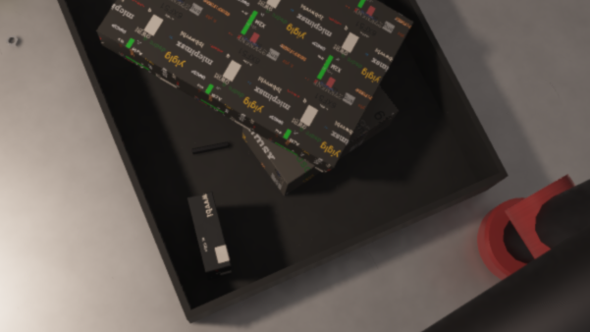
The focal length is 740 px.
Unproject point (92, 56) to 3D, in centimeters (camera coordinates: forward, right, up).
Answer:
(92.9, -25.4, 13.7)

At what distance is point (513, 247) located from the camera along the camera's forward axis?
0.853m

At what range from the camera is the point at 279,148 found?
853 mm

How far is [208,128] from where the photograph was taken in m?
0.917

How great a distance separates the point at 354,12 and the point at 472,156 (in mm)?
236

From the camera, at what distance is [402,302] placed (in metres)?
0.884

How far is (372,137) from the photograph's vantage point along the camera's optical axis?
3.058 ft

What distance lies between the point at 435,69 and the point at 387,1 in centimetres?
12.6

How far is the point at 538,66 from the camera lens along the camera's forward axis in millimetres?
981

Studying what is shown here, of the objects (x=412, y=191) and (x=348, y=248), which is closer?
(x=348, y=248)

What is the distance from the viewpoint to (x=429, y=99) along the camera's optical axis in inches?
37.47

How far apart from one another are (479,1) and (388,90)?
189 mm

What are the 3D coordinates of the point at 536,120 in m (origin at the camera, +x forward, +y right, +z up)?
(0.960, 0.316, 0.060)

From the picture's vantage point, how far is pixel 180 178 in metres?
0.898

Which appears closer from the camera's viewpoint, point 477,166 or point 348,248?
point 348,248

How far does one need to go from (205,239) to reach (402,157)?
280 millimetres
